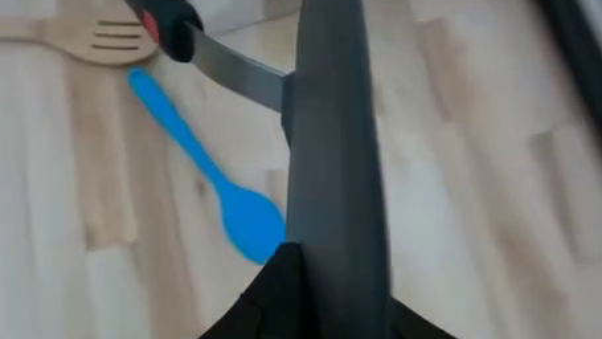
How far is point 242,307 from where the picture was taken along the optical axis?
69 mm

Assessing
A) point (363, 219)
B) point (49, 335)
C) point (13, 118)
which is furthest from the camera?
point (13, 118)

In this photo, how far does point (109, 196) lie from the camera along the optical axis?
340 millimetres

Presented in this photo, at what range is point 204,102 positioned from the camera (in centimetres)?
35.9

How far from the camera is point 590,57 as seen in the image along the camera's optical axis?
34.4cm

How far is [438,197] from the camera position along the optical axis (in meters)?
0.33

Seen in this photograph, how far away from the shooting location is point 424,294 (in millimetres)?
314

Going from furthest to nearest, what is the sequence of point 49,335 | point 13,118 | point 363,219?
1. point 13,118
2. point 49,335
3. point 363,219

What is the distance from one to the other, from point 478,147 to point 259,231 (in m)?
0.18

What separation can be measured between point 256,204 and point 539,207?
0.21 m

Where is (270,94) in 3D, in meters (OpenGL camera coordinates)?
(-0.010, 0.024, -0.142)

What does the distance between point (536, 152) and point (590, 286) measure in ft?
0.33

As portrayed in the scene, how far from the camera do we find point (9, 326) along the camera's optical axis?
12.37 inches

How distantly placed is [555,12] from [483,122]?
104 millimetres

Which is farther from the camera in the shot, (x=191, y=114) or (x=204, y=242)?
(x=191, y=114)

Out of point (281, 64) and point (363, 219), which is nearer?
point (363, 219)

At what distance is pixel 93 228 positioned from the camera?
13.12 inches

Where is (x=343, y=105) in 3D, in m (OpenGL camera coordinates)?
(0.007, 0.010, -0.070)

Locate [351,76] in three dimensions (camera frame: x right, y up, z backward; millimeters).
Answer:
(8, 15, -69)

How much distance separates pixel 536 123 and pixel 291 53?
20.0cm

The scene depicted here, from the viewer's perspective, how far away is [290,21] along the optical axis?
37.7 cm

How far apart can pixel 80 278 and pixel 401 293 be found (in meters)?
0.25
